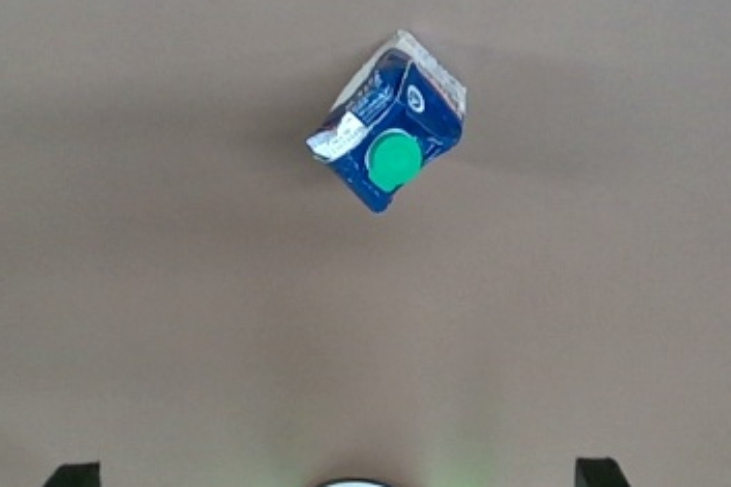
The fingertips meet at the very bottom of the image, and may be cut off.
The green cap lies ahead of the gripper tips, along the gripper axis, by thirteen inches.
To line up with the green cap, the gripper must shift right.
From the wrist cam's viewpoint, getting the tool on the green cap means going up.
